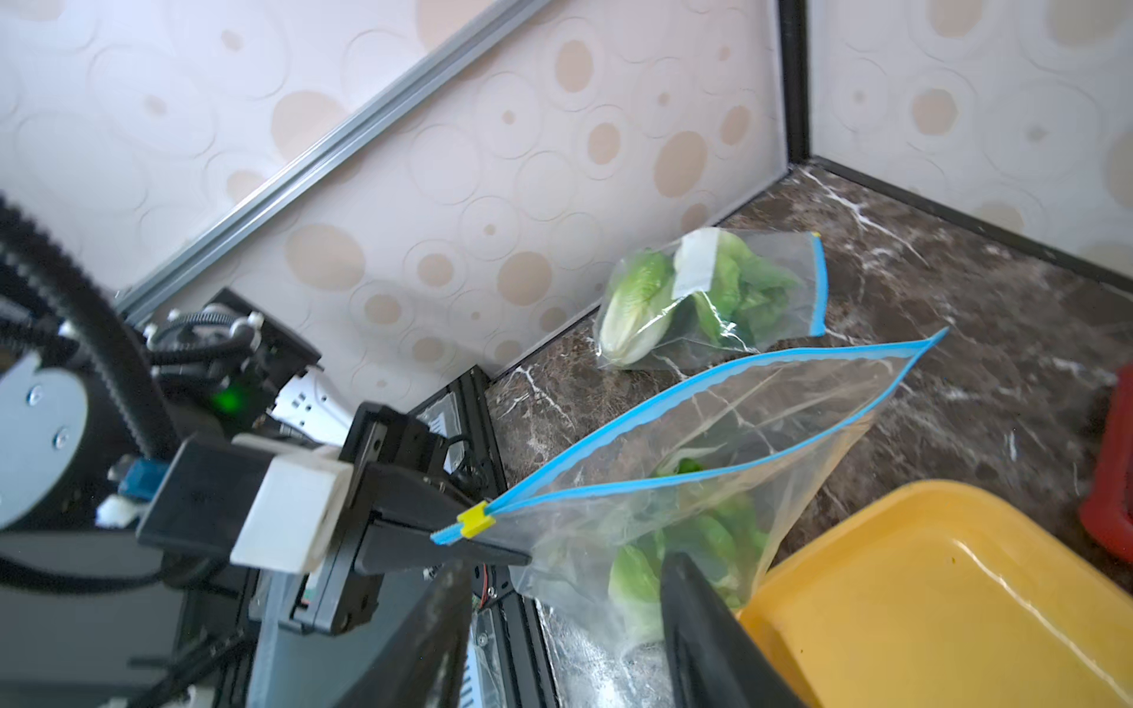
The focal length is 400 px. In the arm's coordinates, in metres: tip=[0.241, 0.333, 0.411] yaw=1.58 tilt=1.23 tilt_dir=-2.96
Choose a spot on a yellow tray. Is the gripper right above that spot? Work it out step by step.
Yellow tray: at (934, 603)
Going straight down, the gripper lands at: (748, 690)
Gap right in the picture ≈ 0.166 m
Gap up in the picture ≈ 0.051 m
Picture right, in the arm's axes = (cos(yaw), sin(yaw)) = (cos(1.58), sin(1.58)) = (-0.009, 1.000)
Picture up, in the arm's axes = (-sin(yaw), cos(yaw)) = (-1.000, -0.009)
Move = gap right * picture right + gap up * picture up = 0.166 * (-0.009, 1.000) + 0.051 * (-1.000, -0.009) = (-0.052, 0.166) m
Goal = tip + move = (0.241, 0.333) + (-0.052, 0.166) = (0.189, 0.499) m
Length of the move = sqrt((-0.052)^2 + 0.166^2) = 0.174 m
Lined up (within 0.02 m)? 0.174 >= 0.02, so no
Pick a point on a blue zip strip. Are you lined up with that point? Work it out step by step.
Blue zip strip: at (513, 500)
Going straight down, the gripper lands at: (748, 690)
Gap right in the picture ≈ -0.050 m
Gap up in the picture ≈ 0.044 m
Picture right, in the arm's axes = (cos(yaw), sin(yaw)) = (cos(1.58), sin(1.58)) = (-0.009, 1.000)
Picture up, in the arm's axes = (-sin(yaw), cos(yaw)) = (-1.000, -0.009)
Move = gap right * picture right + gap up * picture up = -0.050 * (-0.009, 1.000) + 0.044 * (-1.000, -0.009) = (-0.044, -0.050) m
Goal = tip + move = (0.241, 0.333) + (-0.044, -0.050) = (0.197, 0.283) m
Length of the move = sqrt((-0.044)^2 + (-0.050)^2) = 0.067 m
Lined up (within 0.02 m)? 0.067 >= 0.02, so no
